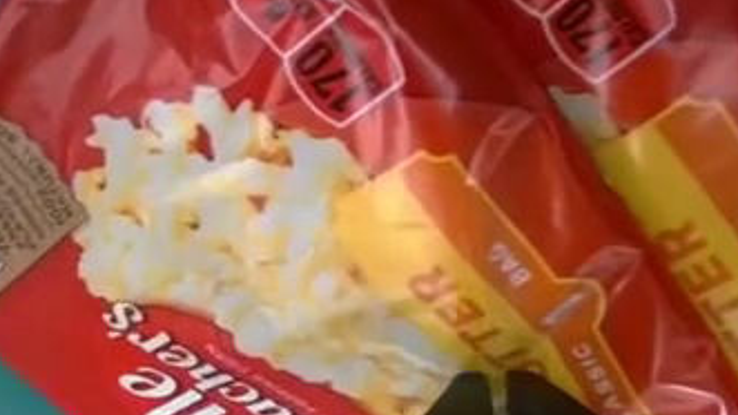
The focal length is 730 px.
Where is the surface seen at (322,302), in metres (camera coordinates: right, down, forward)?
(-0.007, 0.014, 0.106)

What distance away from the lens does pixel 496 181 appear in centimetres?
9.5

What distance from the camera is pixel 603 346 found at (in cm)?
9.7

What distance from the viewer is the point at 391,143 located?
0.097m

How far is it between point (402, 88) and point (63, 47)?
5.0cm

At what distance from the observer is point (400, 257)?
0.100 meters

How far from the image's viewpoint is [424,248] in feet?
0.323

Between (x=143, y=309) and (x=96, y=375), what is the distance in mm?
16

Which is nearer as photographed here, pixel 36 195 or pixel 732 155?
pixel 732 155

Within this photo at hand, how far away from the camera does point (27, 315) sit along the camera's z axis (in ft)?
0.393

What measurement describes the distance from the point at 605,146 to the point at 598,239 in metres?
0.013

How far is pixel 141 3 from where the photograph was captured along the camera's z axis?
10.4 cm

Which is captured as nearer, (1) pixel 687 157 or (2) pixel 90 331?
(1) pixel 687 157

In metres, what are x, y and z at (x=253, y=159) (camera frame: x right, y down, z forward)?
(-0.016, -0.006, 0.103)

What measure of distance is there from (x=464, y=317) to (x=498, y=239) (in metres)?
0.012

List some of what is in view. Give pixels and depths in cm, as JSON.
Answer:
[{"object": "bag", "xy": [444, 306], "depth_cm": 10.0}]

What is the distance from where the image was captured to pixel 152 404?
0.119 metres
